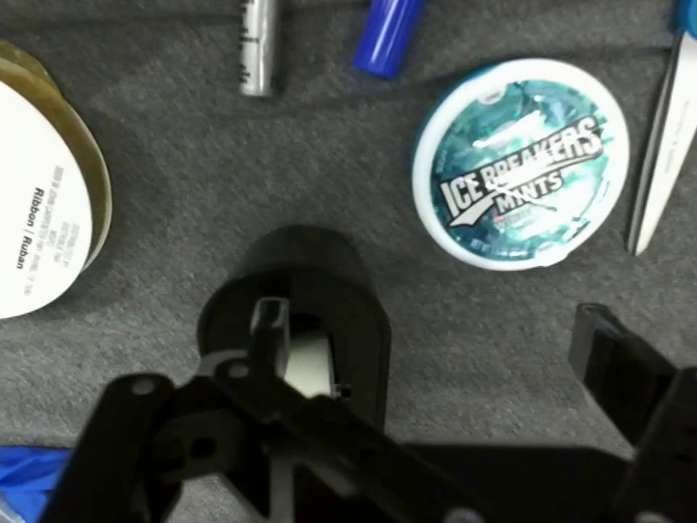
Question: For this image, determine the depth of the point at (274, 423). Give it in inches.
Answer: 3.6 in

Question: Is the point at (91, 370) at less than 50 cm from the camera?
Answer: Yes

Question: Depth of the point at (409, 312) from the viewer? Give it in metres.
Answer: 0.240 m

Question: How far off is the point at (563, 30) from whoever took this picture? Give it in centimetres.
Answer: 19.6 cm

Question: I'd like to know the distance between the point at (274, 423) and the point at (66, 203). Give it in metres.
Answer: 0.145 m

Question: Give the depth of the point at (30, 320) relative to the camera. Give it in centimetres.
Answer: 23.4 cm

